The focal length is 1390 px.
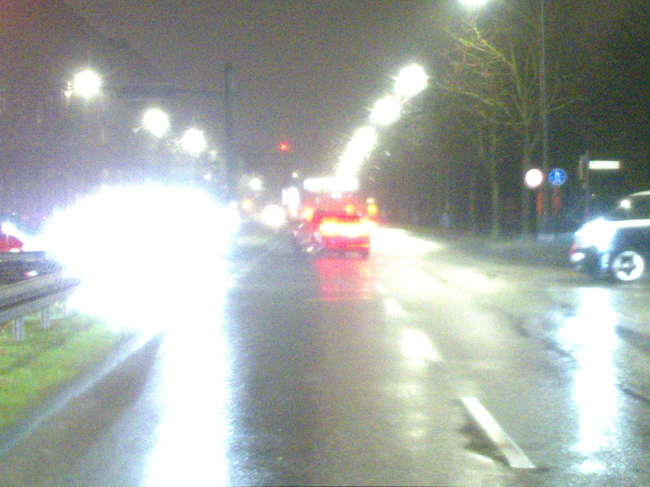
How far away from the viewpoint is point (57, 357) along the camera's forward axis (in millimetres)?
12498

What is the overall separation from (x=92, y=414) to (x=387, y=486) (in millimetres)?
3395

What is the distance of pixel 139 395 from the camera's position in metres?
11.8

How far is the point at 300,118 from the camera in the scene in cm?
4237

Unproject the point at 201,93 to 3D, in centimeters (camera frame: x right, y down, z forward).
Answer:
(-404, -487, 4551)

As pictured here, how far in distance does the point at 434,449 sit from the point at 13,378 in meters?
3.62

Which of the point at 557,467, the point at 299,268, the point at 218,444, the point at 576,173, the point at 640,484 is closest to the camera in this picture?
the point at 640,484

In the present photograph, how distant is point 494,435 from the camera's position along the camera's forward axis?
9.82m

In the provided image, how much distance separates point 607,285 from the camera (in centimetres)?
2740

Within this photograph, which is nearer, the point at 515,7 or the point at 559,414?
the point at 559,414

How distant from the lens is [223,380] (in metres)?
12.9

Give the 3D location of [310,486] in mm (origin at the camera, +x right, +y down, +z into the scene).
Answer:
(-81, 1368, 7874)

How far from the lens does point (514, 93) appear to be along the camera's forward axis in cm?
5278

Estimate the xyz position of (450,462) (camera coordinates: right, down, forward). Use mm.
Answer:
(789, 1371, 8755)

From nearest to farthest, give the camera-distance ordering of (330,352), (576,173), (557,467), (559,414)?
(557,467), (559,414), (330,352), (576,173)

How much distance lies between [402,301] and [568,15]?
125ft

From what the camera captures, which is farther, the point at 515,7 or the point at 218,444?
the point at 515,7

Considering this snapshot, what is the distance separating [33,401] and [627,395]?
497 centimetres

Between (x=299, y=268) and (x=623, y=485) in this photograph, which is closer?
(x=623, y=485)

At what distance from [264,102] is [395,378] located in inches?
1164

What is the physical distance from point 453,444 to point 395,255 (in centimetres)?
3492

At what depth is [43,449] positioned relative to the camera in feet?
29.9

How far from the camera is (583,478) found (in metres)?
8.21
